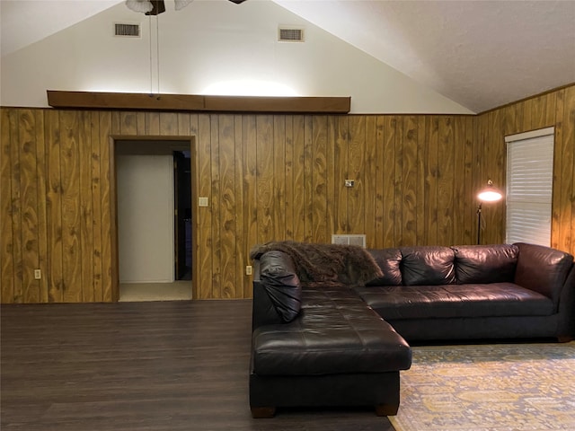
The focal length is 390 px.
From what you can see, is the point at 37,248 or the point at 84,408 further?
the point at 37,248

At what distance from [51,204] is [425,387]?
4764 mm

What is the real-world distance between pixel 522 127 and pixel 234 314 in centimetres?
398

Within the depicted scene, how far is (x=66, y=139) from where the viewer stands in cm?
497

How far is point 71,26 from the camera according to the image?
4.91 meters

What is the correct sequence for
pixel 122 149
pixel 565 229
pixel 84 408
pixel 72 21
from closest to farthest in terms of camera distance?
pixel 84 408, pixel 565 229, pixel 72 21, pixel 122 149

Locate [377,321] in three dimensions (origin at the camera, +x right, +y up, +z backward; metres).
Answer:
(0.65, -0.76, -2.83)

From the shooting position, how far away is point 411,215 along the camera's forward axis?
541 centimetres

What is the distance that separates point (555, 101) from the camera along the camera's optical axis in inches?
159

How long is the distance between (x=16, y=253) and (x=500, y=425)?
5.47 metres

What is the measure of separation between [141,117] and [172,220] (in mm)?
1776

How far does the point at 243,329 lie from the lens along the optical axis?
13.2 ft

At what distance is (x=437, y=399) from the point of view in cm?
263

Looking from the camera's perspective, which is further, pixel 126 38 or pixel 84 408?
pixel 126 38

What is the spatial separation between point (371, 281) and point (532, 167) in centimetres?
230

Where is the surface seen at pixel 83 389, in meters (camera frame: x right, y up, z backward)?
(-1.46, -1.25, -2.81)

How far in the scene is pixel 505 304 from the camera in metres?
3.58

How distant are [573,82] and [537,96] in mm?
495

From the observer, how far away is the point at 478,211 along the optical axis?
5113 millimetres

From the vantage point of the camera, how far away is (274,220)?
5266mm

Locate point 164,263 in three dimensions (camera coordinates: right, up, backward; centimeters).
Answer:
(-195, -76, -624)

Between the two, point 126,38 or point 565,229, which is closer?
point 565,229

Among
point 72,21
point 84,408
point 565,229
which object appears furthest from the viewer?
point 72,21
